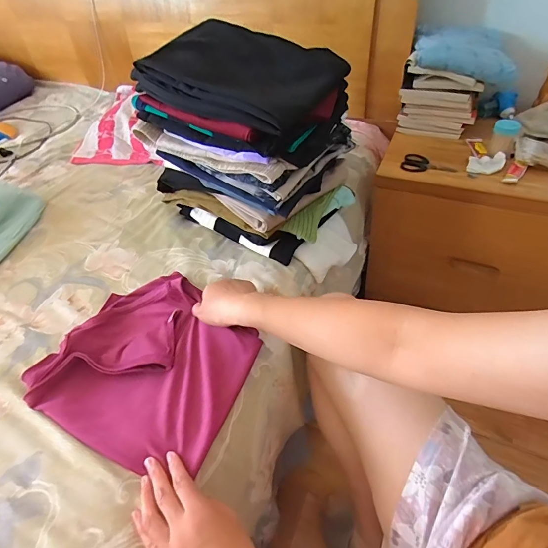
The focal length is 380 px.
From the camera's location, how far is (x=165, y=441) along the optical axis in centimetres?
49.3

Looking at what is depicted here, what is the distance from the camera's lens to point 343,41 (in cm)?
88.5

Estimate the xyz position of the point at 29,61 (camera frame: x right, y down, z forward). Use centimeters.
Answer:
(-92.4, -80.1, 134.7)

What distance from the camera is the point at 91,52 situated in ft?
3.972

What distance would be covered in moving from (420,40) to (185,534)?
997 millimetres

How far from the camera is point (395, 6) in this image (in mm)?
812

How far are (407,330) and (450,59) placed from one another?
68.2 cm

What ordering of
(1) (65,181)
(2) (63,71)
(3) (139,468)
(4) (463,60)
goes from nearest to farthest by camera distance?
(3) (139,468) < (4) (463,60) < (1) (65,181) < (2) (63,71)

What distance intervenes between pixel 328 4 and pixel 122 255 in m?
0.731

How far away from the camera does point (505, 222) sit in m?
0.776

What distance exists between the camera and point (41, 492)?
46.7 cm

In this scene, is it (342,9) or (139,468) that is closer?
(139,468)

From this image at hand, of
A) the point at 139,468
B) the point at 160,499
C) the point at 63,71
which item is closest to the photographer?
the point at 160,499

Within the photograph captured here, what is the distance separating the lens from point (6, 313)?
2.160ft

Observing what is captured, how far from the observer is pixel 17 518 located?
1.473 feet

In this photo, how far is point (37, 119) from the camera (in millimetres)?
1247

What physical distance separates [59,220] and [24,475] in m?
0.538

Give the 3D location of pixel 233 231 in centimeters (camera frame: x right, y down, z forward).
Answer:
(-8.0, -8.6, 73.5)

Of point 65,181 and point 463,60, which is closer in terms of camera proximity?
point 463,60

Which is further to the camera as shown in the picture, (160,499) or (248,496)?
(248,496)

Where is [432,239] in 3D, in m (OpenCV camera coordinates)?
(0.370, -0.084, 0.897)

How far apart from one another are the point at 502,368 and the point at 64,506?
481mm

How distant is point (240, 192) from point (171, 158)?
0.148 meters
